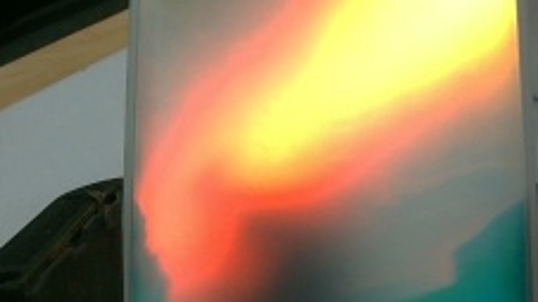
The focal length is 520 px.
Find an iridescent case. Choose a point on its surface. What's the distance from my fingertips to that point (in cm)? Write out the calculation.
Where the fingertips would meet: pixel (322, 229), depth: about 11.4 cm
Iridescent case: pixel (329, 193), depth: about 8.5 cm
Ahead = object depth - fingertip depth = 8.5 - 11.4 = -2.9 cm
Right of the fingertips: about -0.1 cm
Down from the fingertips: about -0.8 cm
Straight-line distance = sqrt(ahead^2 + right^2 + down^2) = sqrt((-2.9)^2 + (-0.1)^2 + (-0.8)^2) = 3.0 cm
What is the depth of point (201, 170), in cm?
8.6
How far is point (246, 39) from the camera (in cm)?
8.7
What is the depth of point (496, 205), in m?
0.084
